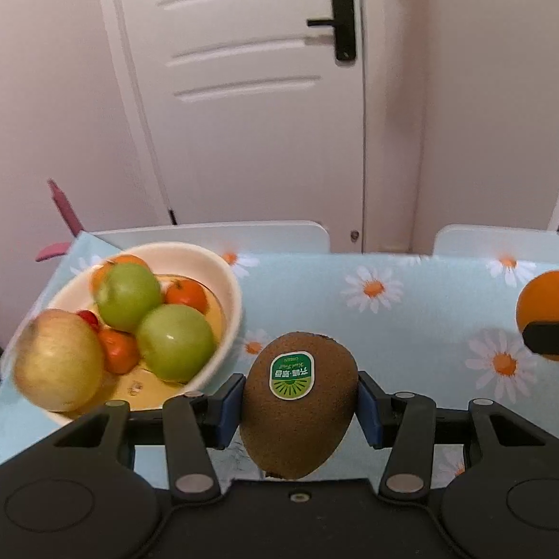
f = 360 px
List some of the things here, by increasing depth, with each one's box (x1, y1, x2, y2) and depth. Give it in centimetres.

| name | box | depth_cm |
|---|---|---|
| green apple | [136, 304, 215, 383] | 22.2 |
| green apple | [94, 263, 163, 332] | 23.1 |
| small red fruit | [76, 310, 100, 332] | 27.2 |
| white bowl | [46, 242, 242, 424] | 31.6 |
| white chair | [93, 221, 330, 255] | 34.0 |

